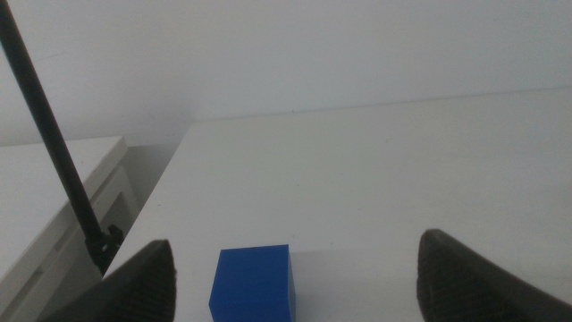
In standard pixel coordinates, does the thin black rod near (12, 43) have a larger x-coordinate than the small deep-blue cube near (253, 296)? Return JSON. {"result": "no"}
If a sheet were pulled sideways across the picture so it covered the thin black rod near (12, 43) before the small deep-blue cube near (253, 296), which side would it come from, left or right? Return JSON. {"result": "left"}
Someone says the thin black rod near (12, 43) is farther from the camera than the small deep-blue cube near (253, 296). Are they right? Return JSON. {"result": "yes"}
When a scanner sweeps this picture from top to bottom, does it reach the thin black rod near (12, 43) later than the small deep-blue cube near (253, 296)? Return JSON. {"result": "no"}
